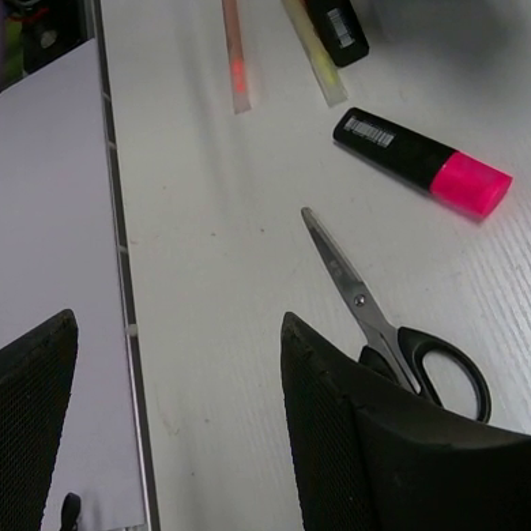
The highlighter seen at (441,170) measures 1.1 inches across.
Measured end to end, the highlighter seen at (441,170) is approximately 4.1 inches.
The actual distance between the highlighter seen at (441,170) and the scissors seen at (394,353) is close to 4.1 inches.
